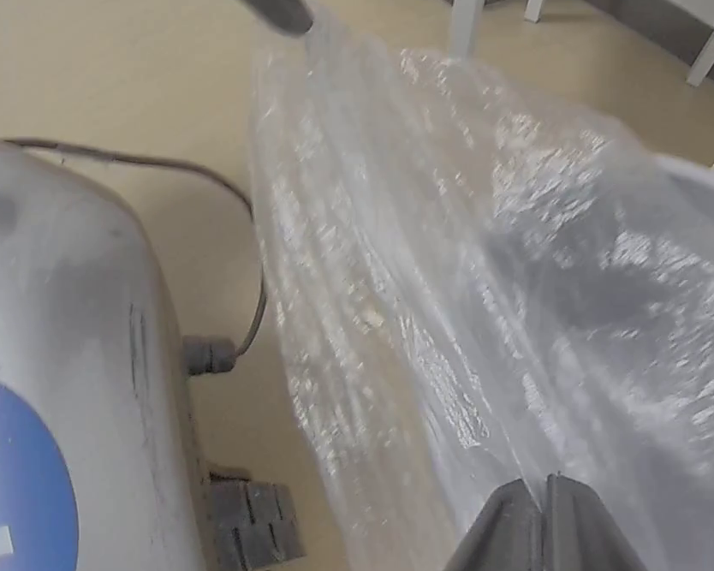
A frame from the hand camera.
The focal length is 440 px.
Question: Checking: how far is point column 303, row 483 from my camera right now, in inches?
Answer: roughly 14.4 in

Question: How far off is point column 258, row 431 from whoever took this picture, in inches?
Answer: roughly 15.3 in

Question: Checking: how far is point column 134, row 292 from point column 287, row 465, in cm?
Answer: roughly 22.8 cm

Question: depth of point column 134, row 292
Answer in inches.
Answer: roughly 7.8 in

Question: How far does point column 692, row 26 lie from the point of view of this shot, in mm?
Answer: roughly 563 mm

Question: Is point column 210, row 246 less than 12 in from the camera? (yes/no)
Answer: no

